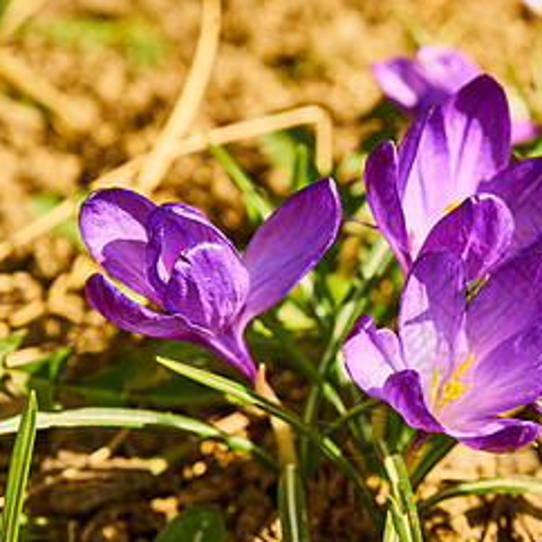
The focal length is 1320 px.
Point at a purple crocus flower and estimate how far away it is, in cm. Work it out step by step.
Location: (200, 265)
Edges: (86, 283), (325, 249)
Apparent size = √((325 - 86)² + (283 - 249)²) = 241 px
Real size ≈ 5.3 cm
Distance = focal length × real size / apparent size = 1320 × 5.3 / 241 = 29.0 cm
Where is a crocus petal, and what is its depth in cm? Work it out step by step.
Location: (164, 323)
Edges: (86, 292), (256, 370)
Apparent size = √((256 - 86)² + (370 - 292)²) = 187 px
Real size ≈ 4.0 cm
Distance = focal length × real size / apparent size = 1320 × 4.0 / 187 = 28.2 cm
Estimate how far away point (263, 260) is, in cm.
30.2
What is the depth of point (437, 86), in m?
0.369
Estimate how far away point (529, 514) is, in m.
0.365
